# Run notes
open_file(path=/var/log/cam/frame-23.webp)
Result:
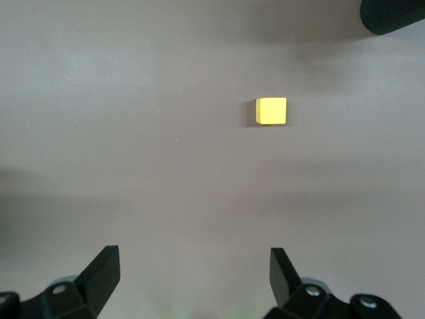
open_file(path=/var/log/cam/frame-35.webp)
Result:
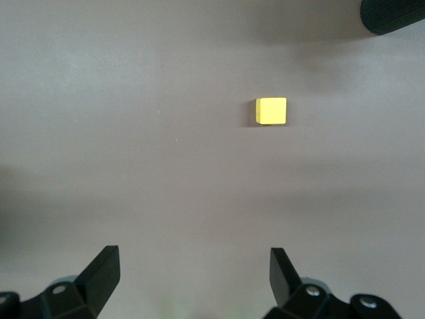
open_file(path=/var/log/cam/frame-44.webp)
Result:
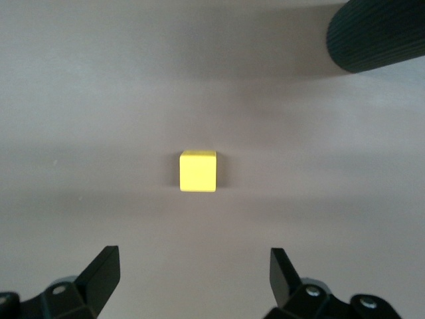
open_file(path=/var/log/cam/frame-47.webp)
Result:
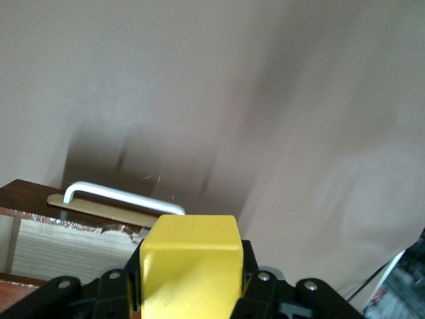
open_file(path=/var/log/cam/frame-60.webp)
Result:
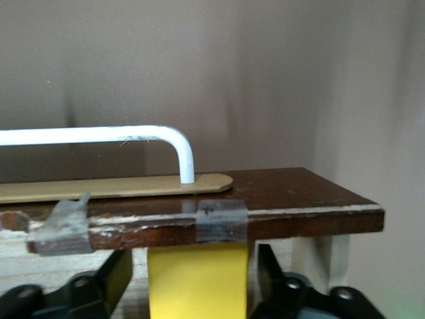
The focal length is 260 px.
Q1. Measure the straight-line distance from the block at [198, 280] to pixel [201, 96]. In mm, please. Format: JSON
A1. {"answer_mm": 195}

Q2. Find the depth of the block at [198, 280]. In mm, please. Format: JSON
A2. {"answer_mm": 131}

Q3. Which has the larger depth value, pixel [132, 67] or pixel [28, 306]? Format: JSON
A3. {"answer": "pixel [132, 67]"}

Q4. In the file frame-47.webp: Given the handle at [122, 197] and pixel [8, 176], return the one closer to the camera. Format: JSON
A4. {"answer": "handle at [122, 197]"}

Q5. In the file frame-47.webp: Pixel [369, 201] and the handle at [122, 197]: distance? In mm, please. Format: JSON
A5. {"answer_mm": 540}

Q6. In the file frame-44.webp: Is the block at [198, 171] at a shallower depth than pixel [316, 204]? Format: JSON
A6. {"answer": true}

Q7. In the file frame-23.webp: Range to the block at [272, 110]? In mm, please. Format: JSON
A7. {"answer_mm": 488}

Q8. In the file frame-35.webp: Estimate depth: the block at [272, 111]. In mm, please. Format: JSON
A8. {"answer_mm": 489}

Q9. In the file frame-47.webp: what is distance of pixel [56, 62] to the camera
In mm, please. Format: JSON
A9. {"answer_mm": 429}

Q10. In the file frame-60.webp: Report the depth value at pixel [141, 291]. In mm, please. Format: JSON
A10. {"answer_mm": 197}

